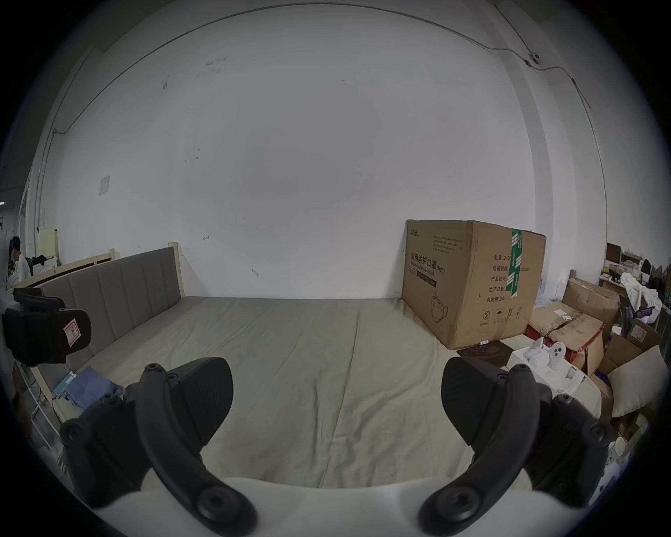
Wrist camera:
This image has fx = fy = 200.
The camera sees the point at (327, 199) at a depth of 108 centimetres.
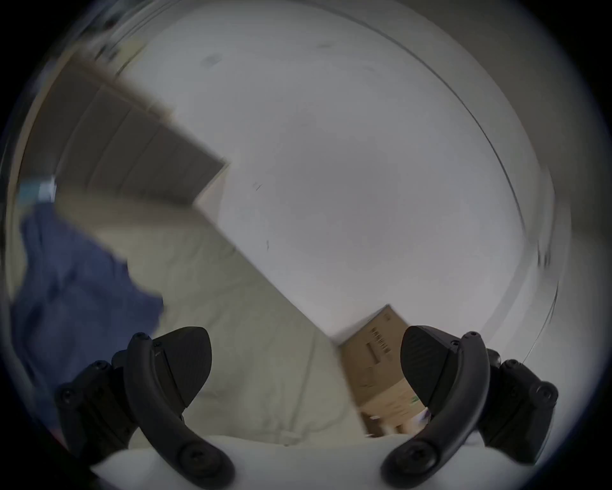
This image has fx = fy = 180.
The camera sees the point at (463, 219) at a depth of 117 centimetres.
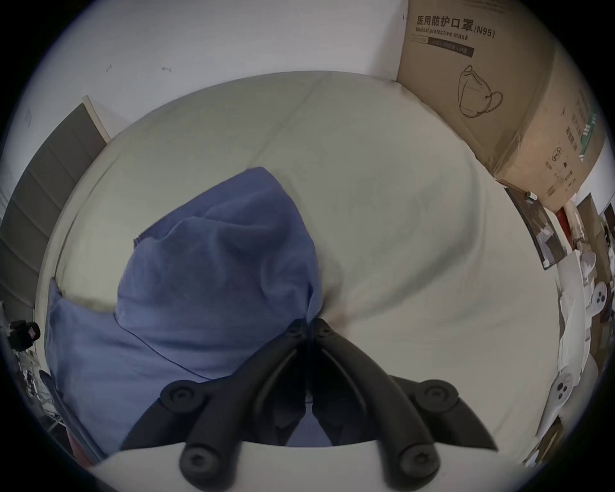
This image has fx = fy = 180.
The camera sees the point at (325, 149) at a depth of 19 centimetres.
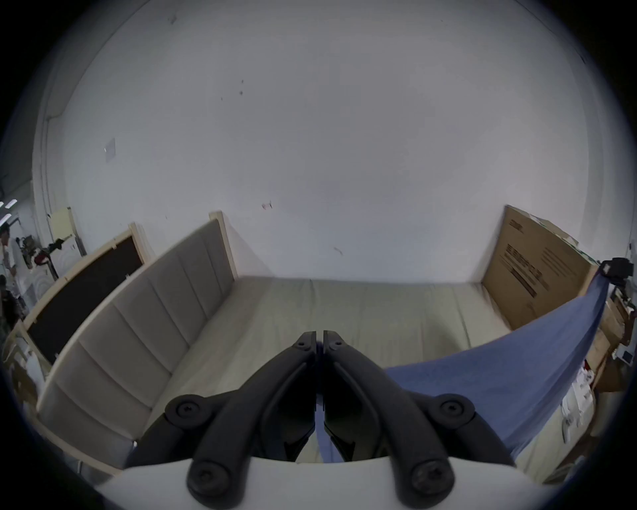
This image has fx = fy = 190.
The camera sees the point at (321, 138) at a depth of 66 centimetres.
